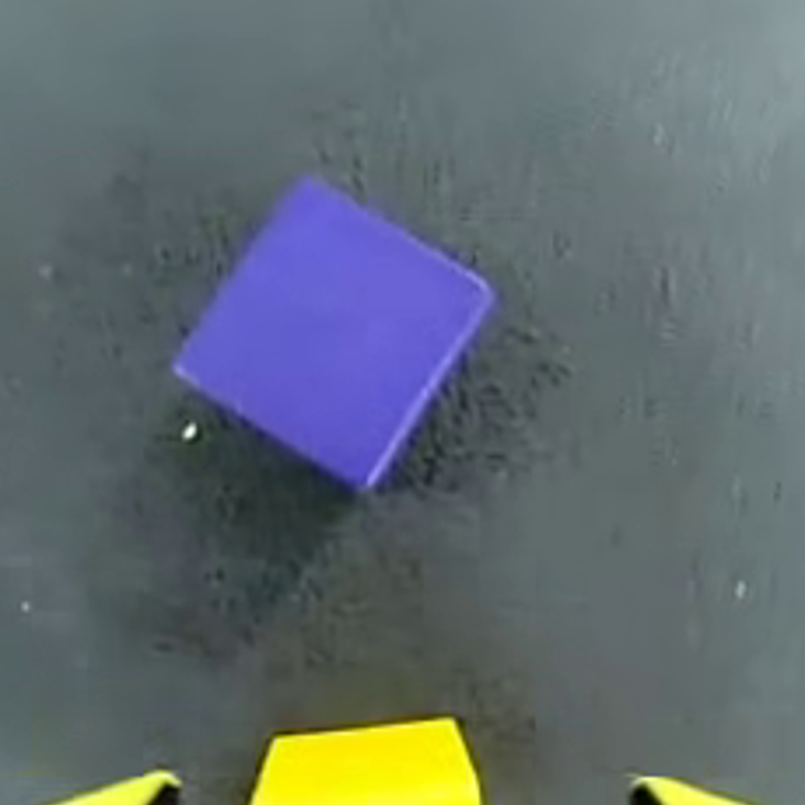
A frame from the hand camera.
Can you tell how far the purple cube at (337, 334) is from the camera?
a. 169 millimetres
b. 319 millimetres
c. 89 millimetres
c.

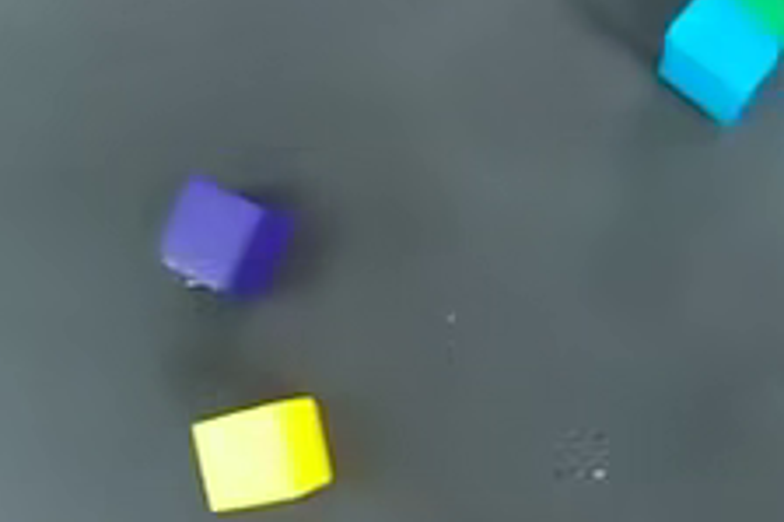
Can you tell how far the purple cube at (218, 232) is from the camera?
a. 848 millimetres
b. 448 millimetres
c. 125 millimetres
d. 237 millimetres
d.

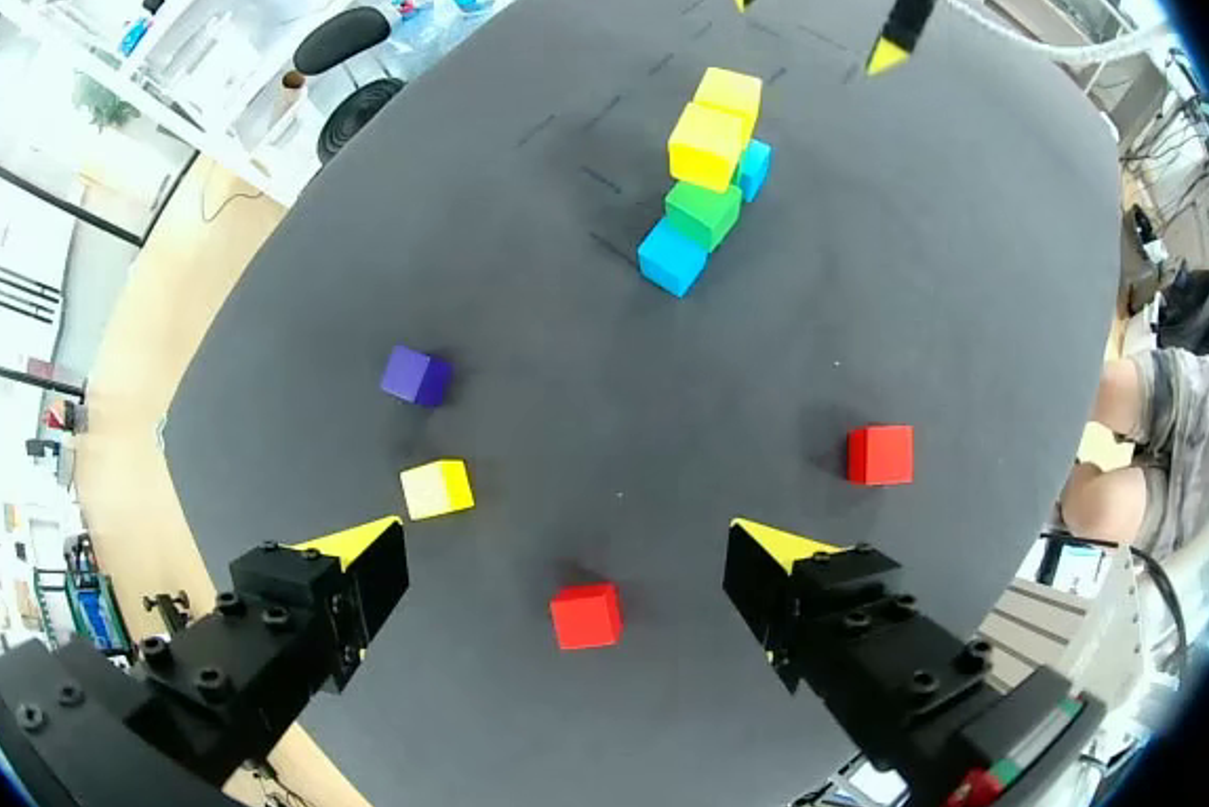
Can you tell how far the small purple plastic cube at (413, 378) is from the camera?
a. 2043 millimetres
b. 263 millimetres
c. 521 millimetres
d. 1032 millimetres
b.

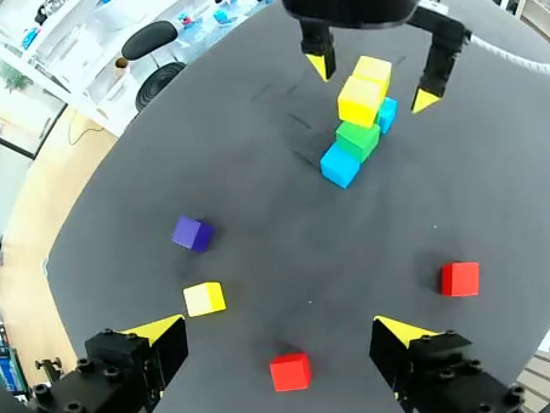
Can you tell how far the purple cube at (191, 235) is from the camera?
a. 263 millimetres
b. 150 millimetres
a.

